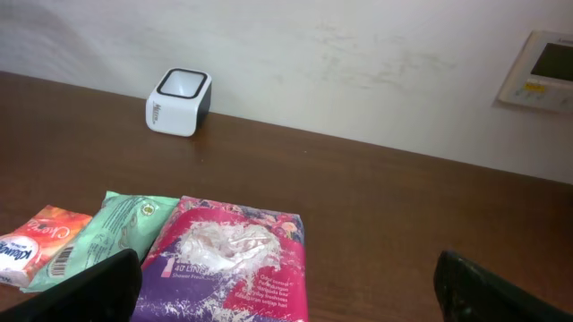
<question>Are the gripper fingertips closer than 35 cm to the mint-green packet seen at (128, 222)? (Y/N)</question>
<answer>Y.</answer>
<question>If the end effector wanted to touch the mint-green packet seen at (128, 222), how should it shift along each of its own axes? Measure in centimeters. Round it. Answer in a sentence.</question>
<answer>Go 15 cm left, 10 cm down and 15 cm forward.</answer>
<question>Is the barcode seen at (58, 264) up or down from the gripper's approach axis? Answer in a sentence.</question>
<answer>In the end effector's frame, the vertical direction toward the barcode seen at (58, 264) is down.</answer>
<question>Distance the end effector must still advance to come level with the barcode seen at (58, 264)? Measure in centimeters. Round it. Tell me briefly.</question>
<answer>10 cm.</answer>
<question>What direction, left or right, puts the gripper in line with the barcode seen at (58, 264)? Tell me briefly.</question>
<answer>From what I can see, left.</answer>
